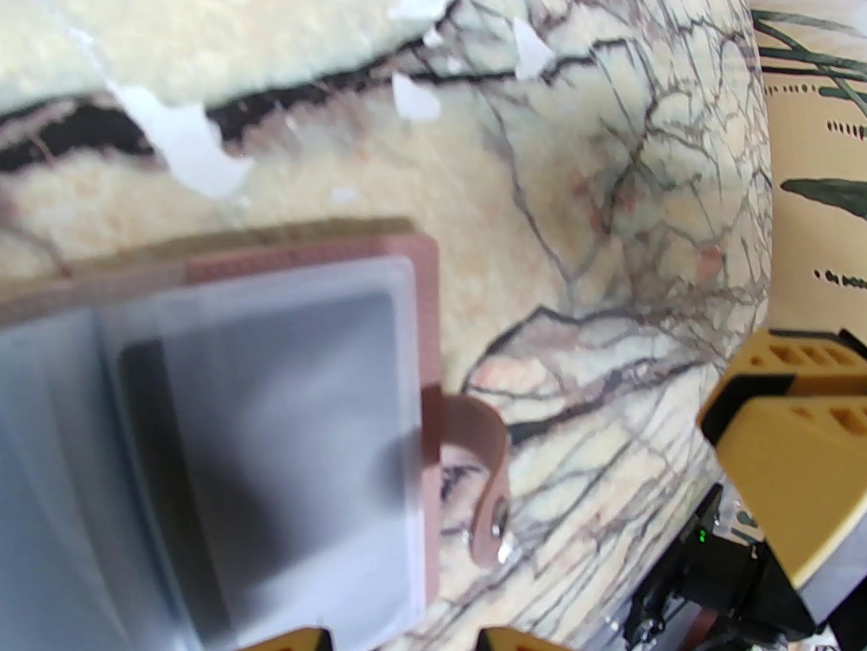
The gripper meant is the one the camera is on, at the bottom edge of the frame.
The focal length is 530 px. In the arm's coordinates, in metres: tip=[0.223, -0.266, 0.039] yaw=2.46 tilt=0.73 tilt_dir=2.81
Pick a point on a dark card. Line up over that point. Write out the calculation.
Dark card: at (262, 472)
Spot straight below the gripper: (310, 577)
Error right in the image ≈ -0.009 m
Error up in the image ≈ 0.027 m
Image right, in the arm's axes = (cos(yaw), sin(yaw)) = (cos(2.46), sin(2.46)) = (-0.777, 0.630)
Image up, in the arm's axes = (-sin(yaw), cos(yaw)) = (-0.630, -0.777)
Move = error right × image right + error up × image up = -0.009 × (-0.777, 0.630) + 0.027 × (-0.630, -0.777) = (-0.010, -0.027) m
Goal = tip + move = (0.223, -0.266) + (-0.010, -0.027) = (0.213, -0.293) m
Length of the move = √((-0.010)² + (-0.027)²) = 0.029 m
Lined up to begin with (within 0.02 m)? 0.029 ≥ 0.02, so no
